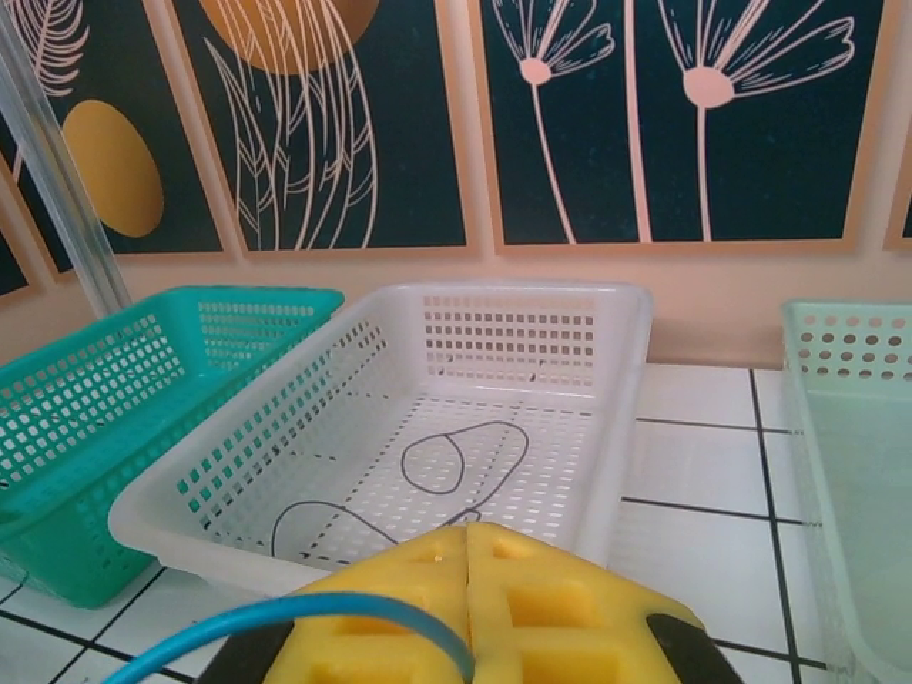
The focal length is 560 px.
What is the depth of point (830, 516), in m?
0.261
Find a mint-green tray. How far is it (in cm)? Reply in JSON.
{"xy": [847, 349], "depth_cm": 44.4}
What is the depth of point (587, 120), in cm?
51.6
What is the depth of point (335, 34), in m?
0.562
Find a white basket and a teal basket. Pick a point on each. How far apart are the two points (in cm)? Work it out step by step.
White basket: pixel (445, 402), depth ~ 54.0 cm
Teal basket: pixel (103, 399), depth ~ 57.1 cm
Offset in the image plane ~ 35.1 cm
Depth offset = 57.1 - 54.0 = 3.1 cm
Total distance = sqrt(offset in the image plane**2 + depth offset**2) = sqrt(35.1**2 + 3.1**2) = 35.2 cm
